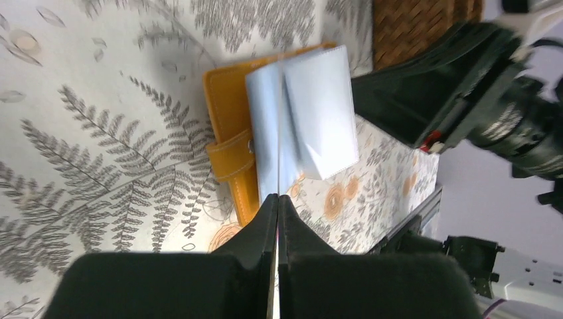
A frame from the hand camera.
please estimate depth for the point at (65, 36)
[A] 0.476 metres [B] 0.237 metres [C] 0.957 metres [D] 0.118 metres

[D]

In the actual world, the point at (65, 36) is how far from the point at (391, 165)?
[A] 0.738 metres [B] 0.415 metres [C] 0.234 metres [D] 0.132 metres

[B]

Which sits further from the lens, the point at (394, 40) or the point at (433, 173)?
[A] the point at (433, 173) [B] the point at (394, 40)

[A]

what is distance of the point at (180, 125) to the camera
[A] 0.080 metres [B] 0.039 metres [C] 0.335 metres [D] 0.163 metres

[D]

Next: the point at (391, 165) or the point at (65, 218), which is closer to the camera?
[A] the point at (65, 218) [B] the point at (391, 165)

[A]

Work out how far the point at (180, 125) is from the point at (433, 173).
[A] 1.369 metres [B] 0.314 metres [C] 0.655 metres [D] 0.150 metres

[C]

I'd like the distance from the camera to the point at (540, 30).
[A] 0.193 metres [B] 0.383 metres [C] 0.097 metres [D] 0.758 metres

[A]

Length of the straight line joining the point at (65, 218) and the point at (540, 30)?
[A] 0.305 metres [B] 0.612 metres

[A]

